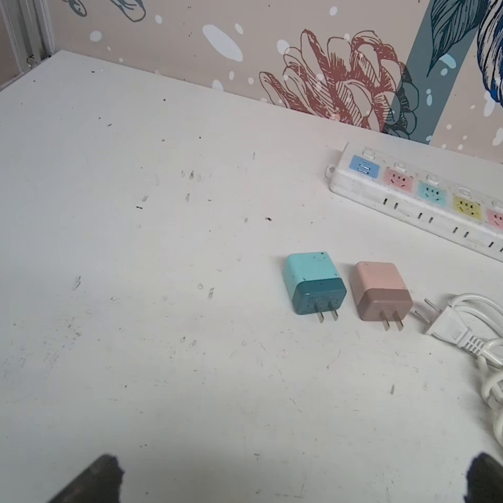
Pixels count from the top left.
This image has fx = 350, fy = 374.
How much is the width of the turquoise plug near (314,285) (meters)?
0.044 m.
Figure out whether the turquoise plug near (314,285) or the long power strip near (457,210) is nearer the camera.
The turquoise plug.
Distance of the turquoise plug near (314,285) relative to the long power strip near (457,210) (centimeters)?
22.1 cm.
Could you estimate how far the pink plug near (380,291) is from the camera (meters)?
0.293 m.
